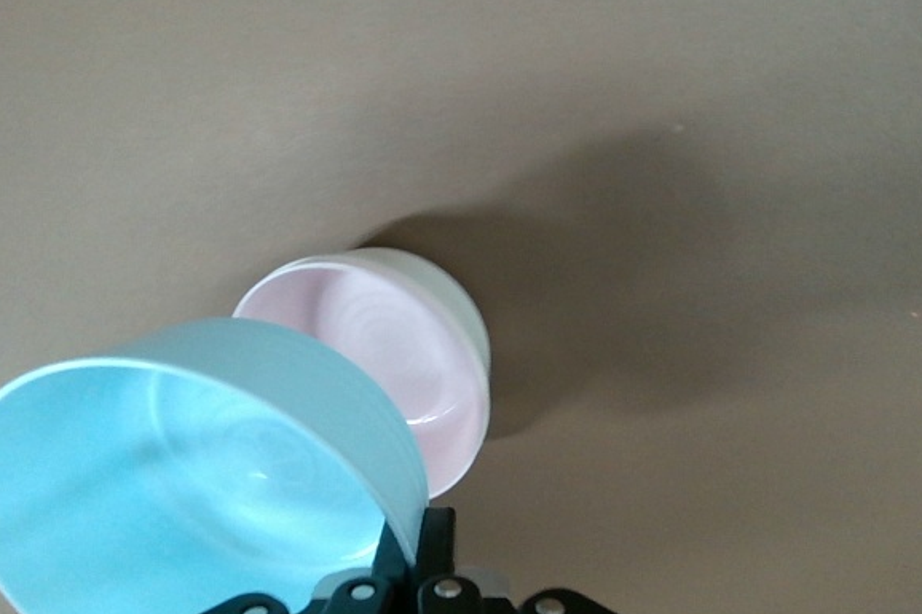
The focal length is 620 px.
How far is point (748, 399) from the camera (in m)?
0.269
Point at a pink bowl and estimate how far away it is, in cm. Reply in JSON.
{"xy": [410, 353], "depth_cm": 27.0}
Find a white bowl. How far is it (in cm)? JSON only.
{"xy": [466, 321], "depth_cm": 26.2}
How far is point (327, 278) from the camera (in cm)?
26.1
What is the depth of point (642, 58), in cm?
22.7
